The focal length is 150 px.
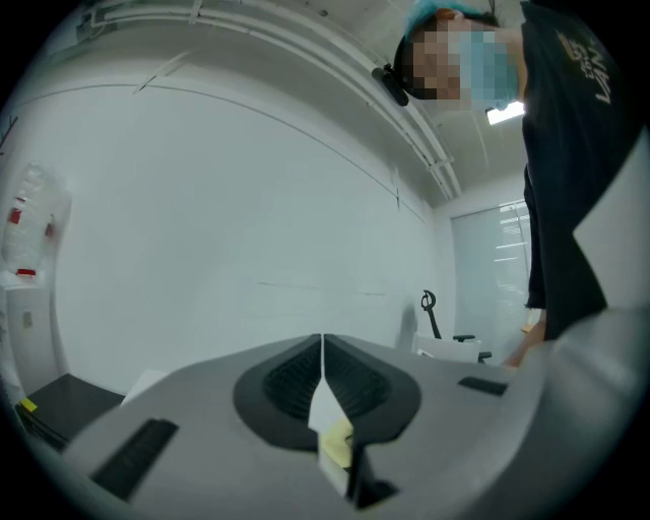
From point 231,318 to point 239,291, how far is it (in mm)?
125

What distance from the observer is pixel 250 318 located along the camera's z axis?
644 millimetres

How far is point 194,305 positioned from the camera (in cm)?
51.8

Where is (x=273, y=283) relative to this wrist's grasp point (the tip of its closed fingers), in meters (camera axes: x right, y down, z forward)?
(-0.263, 0.069, 0.624)

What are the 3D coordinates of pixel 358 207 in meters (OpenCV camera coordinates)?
(0.264, -0.414, 1.177)

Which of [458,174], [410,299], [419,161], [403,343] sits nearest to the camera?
[403,343]

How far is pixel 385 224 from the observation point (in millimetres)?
1377

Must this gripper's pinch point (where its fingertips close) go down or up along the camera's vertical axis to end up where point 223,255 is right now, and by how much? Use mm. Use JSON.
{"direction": "up", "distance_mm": 71}

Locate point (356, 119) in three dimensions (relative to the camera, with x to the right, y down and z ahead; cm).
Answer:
(39.8, -174.8, 149.5)

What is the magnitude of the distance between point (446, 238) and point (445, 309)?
117.4 centimetres

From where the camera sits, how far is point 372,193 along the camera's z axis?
52.42 inches

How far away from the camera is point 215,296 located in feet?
1.891

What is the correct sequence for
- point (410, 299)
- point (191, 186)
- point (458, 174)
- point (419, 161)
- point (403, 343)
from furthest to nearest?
1. point (419, 161)
2. point (458, 174)
3. point (410, 299)
4. point (403, 343)
5. point (191, 186)

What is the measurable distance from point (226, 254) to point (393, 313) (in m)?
1.352

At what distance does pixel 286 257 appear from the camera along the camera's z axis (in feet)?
2.598

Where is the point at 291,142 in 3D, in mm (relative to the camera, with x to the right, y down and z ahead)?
(-229, -808, 898)

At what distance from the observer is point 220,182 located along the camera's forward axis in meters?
0.631

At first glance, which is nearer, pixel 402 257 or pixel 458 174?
pixel 402 257

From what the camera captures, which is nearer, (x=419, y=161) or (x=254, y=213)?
(x=254, y=213)

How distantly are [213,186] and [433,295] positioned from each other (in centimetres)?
191.1

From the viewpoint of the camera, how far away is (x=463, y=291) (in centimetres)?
184.8

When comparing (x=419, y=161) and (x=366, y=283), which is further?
(x=419, y=161)

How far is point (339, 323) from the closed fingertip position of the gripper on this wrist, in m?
0.894

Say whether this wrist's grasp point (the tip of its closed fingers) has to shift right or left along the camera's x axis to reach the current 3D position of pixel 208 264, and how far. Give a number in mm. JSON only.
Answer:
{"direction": "left", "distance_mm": 516}

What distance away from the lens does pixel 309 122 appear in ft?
3.358

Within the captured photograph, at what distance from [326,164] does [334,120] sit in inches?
27.78

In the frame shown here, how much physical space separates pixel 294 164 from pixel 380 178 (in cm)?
102.4
